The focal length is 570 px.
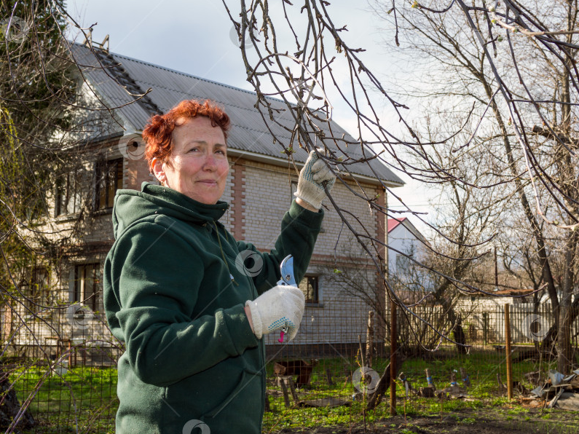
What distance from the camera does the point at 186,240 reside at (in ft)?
6.15

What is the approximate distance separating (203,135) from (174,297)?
2.19ft

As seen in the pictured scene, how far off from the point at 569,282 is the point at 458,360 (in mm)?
2505

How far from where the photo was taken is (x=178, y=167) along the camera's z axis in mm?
2087

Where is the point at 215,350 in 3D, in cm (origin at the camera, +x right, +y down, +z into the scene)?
(-21, 38, 163)

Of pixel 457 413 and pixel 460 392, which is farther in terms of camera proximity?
pixel 460 392

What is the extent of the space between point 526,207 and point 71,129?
24.3 feet

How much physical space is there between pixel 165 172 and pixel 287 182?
556 inches

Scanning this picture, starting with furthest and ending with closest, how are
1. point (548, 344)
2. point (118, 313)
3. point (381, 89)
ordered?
1. point (548, 344)
2. point (381, 89)
3. point (118, 313)

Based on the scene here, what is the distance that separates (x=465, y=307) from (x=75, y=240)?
9.54 meters

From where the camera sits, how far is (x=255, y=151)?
1480 centimetres

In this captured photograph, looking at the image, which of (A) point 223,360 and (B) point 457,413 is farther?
(B) point 457,413

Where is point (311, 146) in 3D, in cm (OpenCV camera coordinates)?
(8, -26, 206)

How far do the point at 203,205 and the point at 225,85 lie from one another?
18.8 metres

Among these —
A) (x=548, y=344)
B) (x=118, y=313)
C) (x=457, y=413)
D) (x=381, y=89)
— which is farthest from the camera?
(x=548, y=344)

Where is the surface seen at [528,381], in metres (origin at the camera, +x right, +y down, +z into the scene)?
(4.18, 2.89, 9.93)

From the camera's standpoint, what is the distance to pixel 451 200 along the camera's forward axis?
1218 centimetres

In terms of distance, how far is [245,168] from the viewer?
49.8 ft

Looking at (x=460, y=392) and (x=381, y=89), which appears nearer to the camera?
(x=381, y=89)

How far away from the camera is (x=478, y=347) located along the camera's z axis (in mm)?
10612

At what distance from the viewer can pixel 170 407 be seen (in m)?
1.80

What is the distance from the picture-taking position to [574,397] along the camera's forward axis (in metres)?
7.99

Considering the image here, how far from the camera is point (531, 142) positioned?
274 inches
